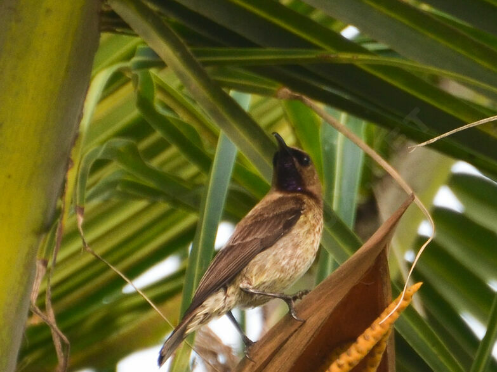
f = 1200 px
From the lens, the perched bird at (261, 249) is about 20.3 inches away.
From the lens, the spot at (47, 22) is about 14.2 inches away.
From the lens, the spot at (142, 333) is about 19.1 inches away.
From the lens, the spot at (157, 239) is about 19.6 inches away.
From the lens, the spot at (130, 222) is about 19.5 inches away.
